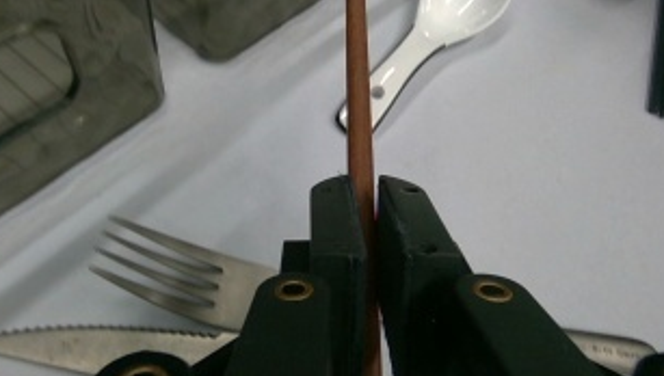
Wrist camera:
camera-to-metal fork at (178,275) distance	155 mm.
closer to viewer the spot at pixel (576,165) vs the spot at pixel (161,245)	The spot at pixel (161,245).
the spot at pixel (418,277) camera range	74 mm.
the spot at pixel (230,115) depth (from camera)	194 mm.
